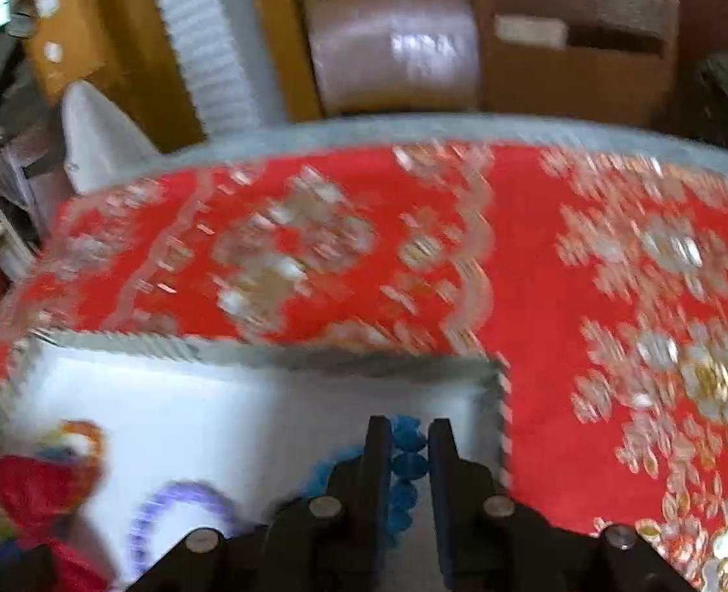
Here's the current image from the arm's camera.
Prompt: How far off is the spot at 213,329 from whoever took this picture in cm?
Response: The z-distance from the camera to the spot at 213,329 is 24.2 cm.

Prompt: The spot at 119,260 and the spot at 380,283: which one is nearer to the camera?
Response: Of the spot at 380,283 and the spot at 119,260, the one nearer the lens is the spot at 380,283.

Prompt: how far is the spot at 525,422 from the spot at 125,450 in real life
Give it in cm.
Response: The segment joining the spot at 125,450 and the spot at 525,422 has a length of 21.7 cm.

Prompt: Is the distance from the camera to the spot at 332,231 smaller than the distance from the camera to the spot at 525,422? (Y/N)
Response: N

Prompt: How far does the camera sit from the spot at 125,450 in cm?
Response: The spot at 125,450 lies at roughly 18.8 cm from the camera.

